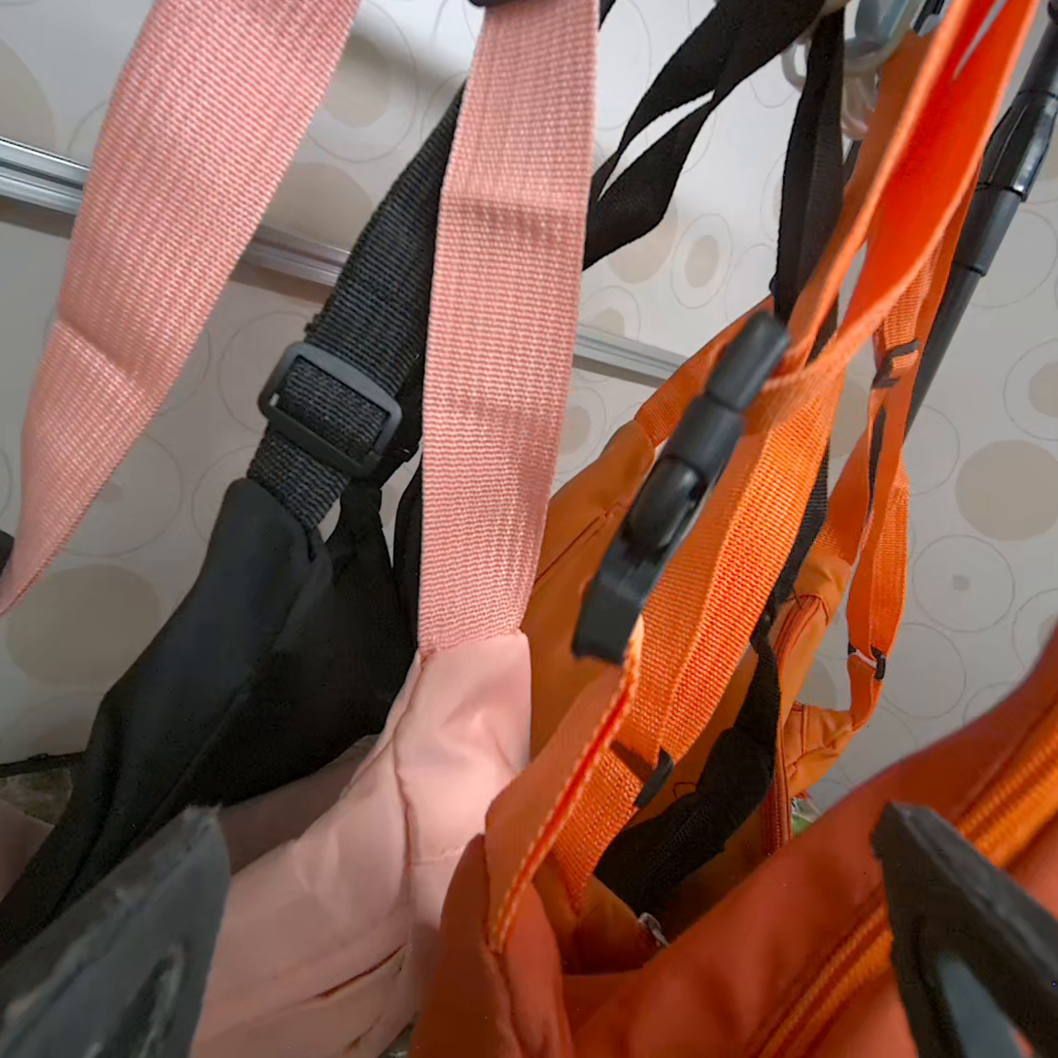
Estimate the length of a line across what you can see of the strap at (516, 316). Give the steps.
Actual size ≈ 3.8 cm
Edges: (432, 309), (575, 322)
Apparent size = √((575 - 432)² + (322 - 309)²) = 144 px
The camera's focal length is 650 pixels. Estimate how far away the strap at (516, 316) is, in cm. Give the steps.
Depth = focal length · actual size / apparent size = 650 · 3.8 / 144 = 17.2 cm
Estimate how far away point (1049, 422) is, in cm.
71.1
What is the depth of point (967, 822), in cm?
14.8
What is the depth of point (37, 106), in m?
0.397
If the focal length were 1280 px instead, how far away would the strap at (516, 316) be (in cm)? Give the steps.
Depth = focal length · actual size / apparent size = 1280 · 3.8 / 144 = 33.8 cm
